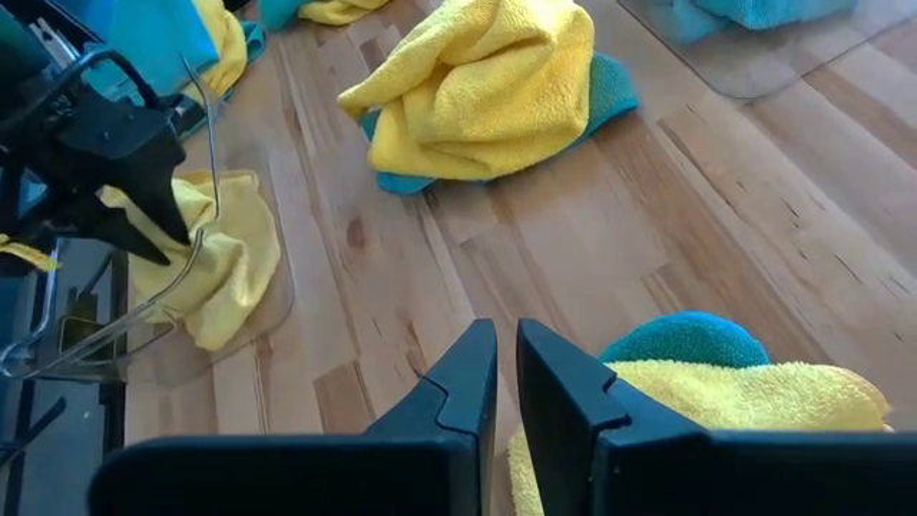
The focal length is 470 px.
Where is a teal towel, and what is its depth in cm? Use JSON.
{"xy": [692, 337], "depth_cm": 24.8}
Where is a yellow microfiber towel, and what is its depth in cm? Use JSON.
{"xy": [215, 298], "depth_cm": 37.9}
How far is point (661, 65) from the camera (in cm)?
35.2
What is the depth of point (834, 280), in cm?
25.5
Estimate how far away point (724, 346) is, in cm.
24.1
